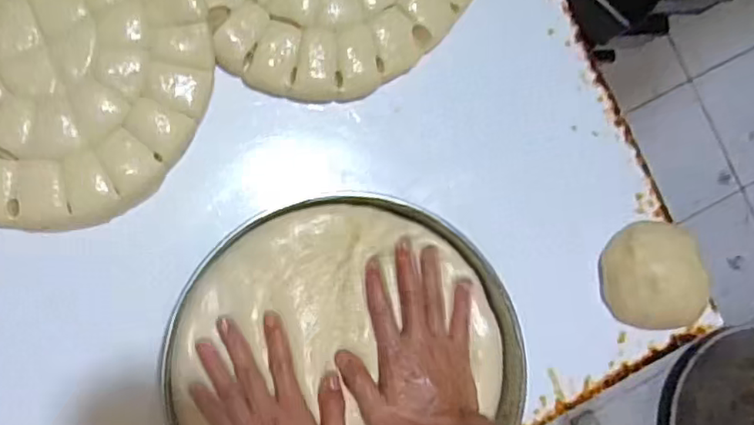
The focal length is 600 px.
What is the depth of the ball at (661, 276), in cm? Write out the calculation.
Edge pixels: (598, 276), (709, 276)
True size ≈ 10.9 cm
Size in the image = 709 - 598 = 111 px
Distance from the camera = focal length * true size / size in the image = 600 * 10.9 / 111 = 58.9 cm
